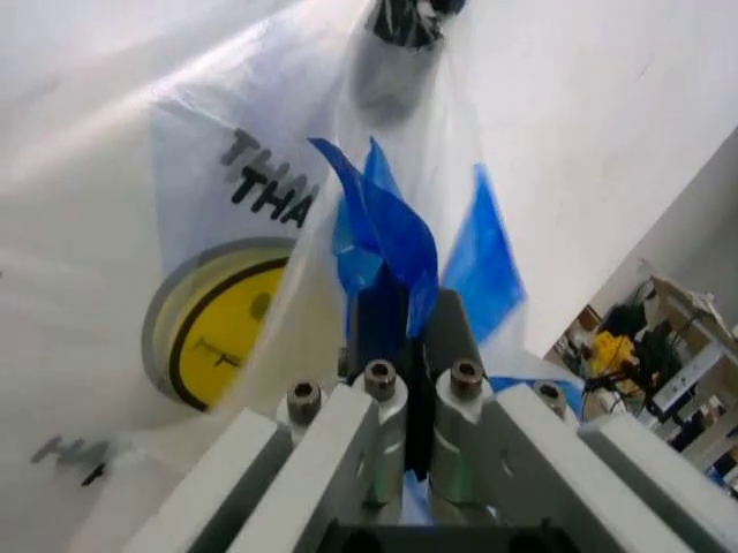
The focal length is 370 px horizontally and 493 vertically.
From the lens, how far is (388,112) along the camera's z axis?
24.2 cm

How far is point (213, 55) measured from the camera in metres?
0.183

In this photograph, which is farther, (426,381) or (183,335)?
(183,335)

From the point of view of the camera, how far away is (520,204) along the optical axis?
15.30 inches

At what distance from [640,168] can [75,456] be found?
58.3cm

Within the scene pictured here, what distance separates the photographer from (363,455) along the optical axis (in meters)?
0.077

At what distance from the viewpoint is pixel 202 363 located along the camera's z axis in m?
0.234

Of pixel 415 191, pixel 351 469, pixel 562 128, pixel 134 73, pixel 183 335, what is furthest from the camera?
pixel 562 128

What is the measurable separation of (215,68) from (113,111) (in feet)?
0.158

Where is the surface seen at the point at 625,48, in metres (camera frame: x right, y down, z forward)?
(0.241, -0.160, 0.340)

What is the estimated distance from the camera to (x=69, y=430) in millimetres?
206

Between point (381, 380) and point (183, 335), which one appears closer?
point (381, 380)

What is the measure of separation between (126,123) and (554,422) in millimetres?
195

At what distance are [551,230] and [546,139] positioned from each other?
108 millimetres

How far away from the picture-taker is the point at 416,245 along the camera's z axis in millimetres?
117

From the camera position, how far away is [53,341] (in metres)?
0.186

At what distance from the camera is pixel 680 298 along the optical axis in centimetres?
146.3

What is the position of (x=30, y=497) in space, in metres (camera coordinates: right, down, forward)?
(-0.187, 0.091, 0.209)

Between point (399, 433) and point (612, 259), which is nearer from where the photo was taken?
point (399, 433)

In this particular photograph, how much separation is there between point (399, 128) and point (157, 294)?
167 millimetres

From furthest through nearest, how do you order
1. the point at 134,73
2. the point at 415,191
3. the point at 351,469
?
the point at 415,191
the point at 134,73
the point at 351,469

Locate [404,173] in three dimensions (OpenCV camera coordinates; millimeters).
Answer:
(29, -58, 272)

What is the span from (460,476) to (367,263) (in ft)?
0.203
